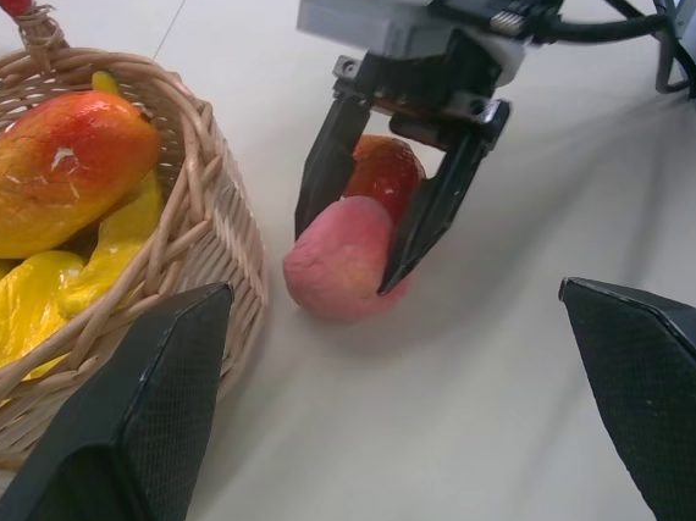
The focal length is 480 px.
Operator: From the camera, how far is the orange-yellow mango? Write n/a for anything that's not in the picture.
Robot: About 20.6 centimeters.
Operator: Report the depth value at the point at (26, 160).
Robot: Close to 20.3 centimeters.
Operator: Quick check: how far is the small red-orange fruit at (381, 175) from the point at (68, 123)? Write n/a for anything that's not in the picture.
Robot: Around 14.0 centimeters, point to point.
